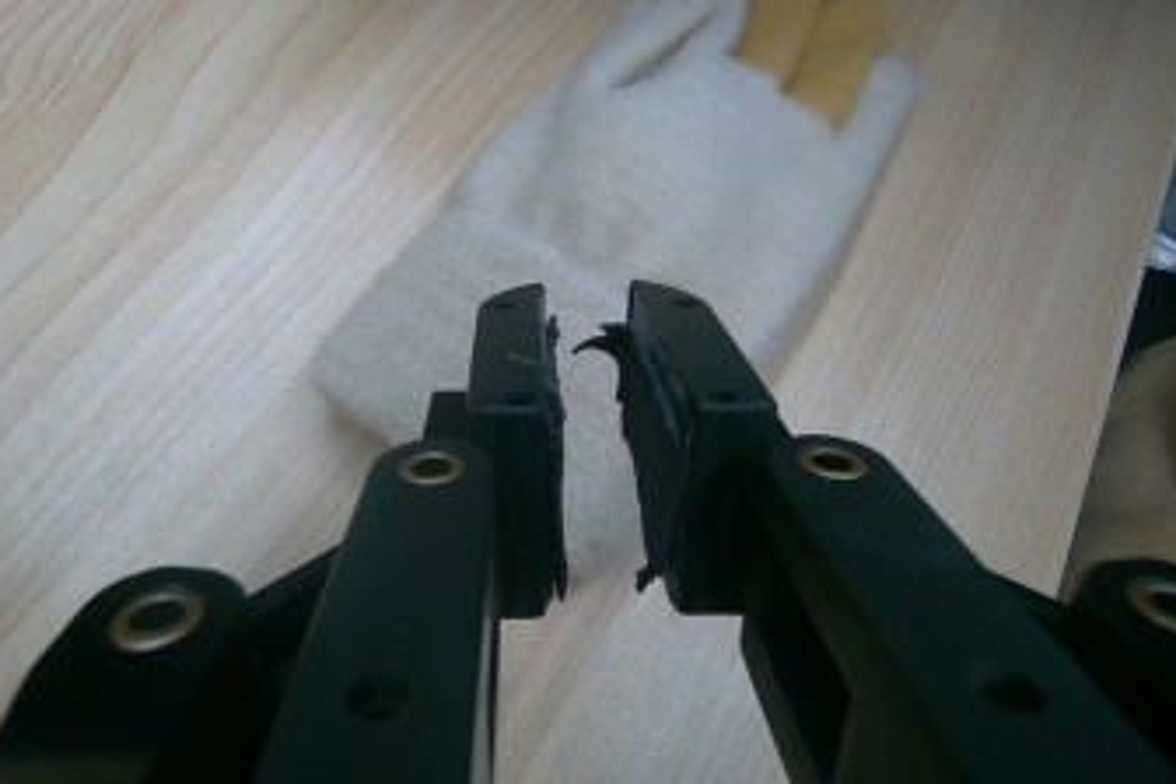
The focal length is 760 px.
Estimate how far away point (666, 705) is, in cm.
14.7
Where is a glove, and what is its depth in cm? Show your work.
Position in the image: (666, 176)
Opposite edges: (509, 126), (786, 352)
Span in the image = √((786 − 509)² + (352 − 126)²) = 357 px
Physical span ≈ 8.8 cm
Distance = focal length × physical span / span in the image = 760 × 8.8 / 357 = 18.7 cm
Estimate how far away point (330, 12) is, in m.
0.212
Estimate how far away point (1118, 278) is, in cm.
21.1
